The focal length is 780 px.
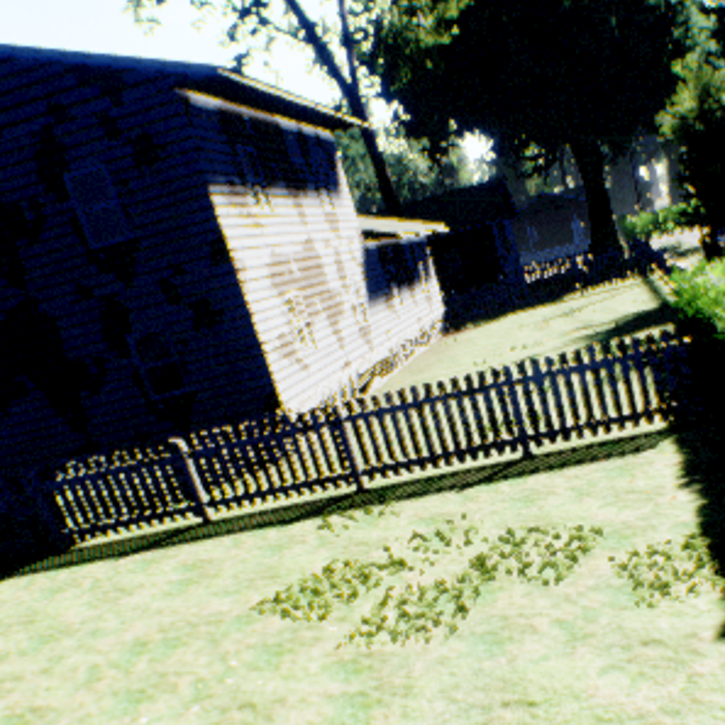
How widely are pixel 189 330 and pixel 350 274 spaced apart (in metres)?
7.89

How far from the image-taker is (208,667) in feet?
28.9

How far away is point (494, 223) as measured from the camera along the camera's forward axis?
1749 inches

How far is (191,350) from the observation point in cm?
1929

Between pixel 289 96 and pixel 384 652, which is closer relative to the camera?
pixel 384 652

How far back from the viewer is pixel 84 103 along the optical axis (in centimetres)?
1885

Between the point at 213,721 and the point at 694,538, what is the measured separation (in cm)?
540

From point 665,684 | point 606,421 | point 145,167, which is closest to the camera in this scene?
point 665,684

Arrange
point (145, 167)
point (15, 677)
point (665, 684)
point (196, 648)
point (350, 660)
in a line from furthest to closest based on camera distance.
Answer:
point (145, 167), point (15, 677), point (196, 648), point (350, 660), point (665, 684)

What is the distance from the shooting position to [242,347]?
62.1 ft

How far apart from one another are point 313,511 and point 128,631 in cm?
397

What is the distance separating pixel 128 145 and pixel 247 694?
13.9 metres

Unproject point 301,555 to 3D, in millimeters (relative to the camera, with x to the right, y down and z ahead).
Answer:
(-890, 2901, 11707)

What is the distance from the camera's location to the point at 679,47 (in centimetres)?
4860

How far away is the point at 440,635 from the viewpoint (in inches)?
306

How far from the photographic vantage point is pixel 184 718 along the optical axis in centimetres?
778

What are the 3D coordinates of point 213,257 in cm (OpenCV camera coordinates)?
(-310, -214, 1871)

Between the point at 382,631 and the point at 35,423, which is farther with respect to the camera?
the point at 35,423

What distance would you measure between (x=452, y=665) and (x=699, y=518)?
143 inches

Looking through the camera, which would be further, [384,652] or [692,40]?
[692,40]

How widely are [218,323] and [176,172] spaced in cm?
321

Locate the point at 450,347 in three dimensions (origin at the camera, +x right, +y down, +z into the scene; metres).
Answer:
(3.59, -0.49, 31.66)

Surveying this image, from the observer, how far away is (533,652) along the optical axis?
684 cm
